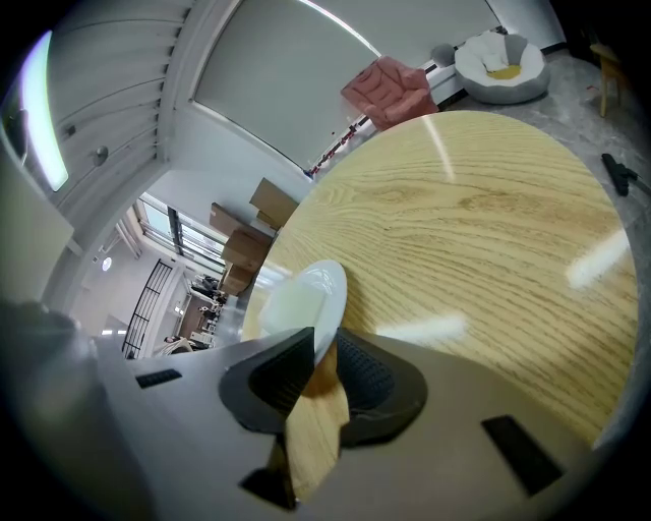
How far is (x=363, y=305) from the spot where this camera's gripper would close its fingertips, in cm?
4.4

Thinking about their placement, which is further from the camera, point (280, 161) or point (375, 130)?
point (280, 161)

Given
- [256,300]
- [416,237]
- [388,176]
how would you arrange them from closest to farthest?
[416,237]
[388,176]
[256,300]

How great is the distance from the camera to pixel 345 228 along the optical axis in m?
0.20

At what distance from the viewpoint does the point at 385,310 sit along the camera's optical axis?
0.354 feet

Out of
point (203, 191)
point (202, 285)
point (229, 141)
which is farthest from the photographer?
point (202, 285)

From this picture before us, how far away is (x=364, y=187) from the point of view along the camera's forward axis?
0.698 ft

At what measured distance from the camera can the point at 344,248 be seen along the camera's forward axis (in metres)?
0.18

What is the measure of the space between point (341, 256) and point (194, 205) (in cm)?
365.6

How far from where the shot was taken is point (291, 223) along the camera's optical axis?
0.43 meters

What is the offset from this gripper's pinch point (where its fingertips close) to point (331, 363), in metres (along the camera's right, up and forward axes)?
(0.012, -0.039, 0.009)

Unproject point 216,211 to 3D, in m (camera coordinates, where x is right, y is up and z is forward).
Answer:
(-1.902, 0.770, 2.301)

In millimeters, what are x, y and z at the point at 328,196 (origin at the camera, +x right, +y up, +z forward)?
(5, 122, 309)

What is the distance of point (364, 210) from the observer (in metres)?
0.19

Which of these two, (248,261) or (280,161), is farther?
(248,261)

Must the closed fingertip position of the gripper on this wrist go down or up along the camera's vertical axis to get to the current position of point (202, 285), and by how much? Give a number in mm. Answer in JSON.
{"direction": "down", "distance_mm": 1132}

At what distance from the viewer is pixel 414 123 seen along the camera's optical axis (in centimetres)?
19.0

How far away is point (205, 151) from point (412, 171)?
278.5 cm

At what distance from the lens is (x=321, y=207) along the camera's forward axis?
30.5cm

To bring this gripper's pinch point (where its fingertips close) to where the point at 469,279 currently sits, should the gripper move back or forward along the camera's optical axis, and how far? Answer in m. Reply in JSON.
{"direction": "back", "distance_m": 0.034}

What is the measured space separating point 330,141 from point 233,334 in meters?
3.36

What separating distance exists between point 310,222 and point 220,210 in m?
2.73

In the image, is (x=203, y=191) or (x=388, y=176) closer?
(x=388, y=176)

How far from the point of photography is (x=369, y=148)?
274 millimetres

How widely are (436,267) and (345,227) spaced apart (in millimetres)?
130

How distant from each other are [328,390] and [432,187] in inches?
7.92

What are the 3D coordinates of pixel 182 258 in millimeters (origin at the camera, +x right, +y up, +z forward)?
(-5584, -139, 4751)
